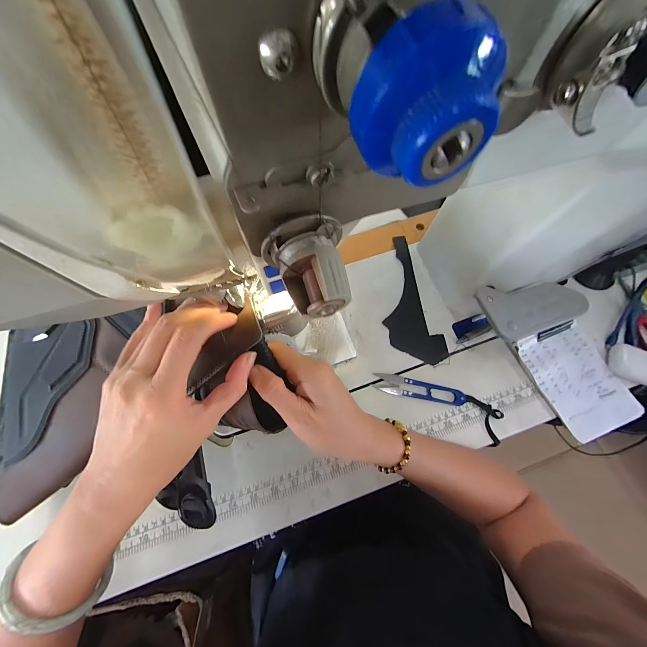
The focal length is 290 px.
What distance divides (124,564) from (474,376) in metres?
0.474

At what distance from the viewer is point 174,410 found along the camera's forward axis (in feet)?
0.568

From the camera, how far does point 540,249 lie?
265 mm

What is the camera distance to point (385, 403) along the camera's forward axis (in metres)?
0.386

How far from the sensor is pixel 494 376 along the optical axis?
1.324 feet

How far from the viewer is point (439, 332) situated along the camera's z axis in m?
0.422

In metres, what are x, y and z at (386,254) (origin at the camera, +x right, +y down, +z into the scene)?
(0.100, -0.109, 0.454)

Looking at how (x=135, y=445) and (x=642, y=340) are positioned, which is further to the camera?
(x=642, y=340)

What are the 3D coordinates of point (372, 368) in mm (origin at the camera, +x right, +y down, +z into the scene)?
(69, 63, 402)

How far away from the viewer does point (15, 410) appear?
25.9cm

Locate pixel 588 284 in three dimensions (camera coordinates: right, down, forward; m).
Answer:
(0.428, -0.063, 0.464)

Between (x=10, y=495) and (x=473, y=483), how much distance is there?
421 millimetres

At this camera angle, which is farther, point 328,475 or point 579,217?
point 328,475

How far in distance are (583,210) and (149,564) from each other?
1.740 ft

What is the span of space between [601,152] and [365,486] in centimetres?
36.8

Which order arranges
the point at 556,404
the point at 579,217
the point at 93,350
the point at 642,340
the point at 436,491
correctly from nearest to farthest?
the point at 579,217 < the point at 93,350 < the point at 436,491 < the point at 556,404 < the point at 642,340

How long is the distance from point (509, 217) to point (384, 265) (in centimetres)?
19.7

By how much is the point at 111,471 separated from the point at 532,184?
0.373 metres

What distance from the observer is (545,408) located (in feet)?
1.249

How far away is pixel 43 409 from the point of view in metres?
0.254

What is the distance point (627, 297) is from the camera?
0.444 meters

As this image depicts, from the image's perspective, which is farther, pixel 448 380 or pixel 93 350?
pixel 448 380

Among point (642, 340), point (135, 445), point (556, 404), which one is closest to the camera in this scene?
point (135, 445)
